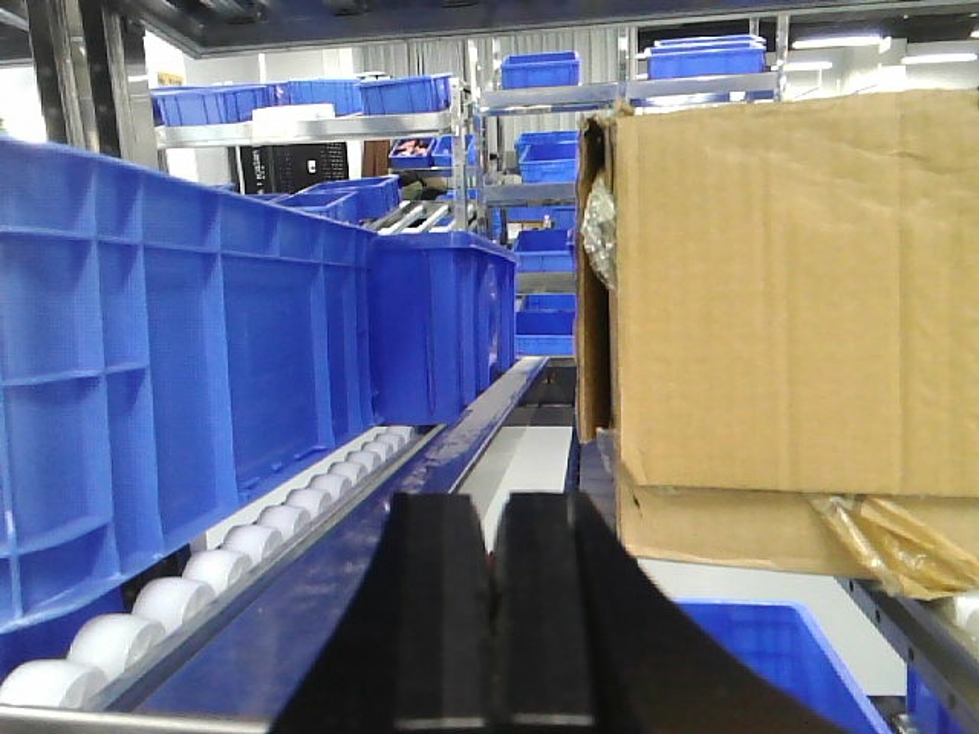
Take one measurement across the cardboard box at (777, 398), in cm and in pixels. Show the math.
Actual span: about 19.4 cm
Opposite edges: (777, 104), (777, 568)
Apparent span = 568 - 104 = 464 px
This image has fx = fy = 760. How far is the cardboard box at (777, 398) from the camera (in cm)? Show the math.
Distance = focal length * actual span / apparent span = 760 * 19.4 / 464 = 31.8 cm
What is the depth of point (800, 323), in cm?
31.1
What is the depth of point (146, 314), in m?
0.316
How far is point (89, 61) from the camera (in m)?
0.835
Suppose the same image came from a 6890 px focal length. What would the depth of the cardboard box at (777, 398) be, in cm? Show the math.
Distance = focal length * actual span / apparent span = 6890 * 19.4 / 464 = 288.1 cm
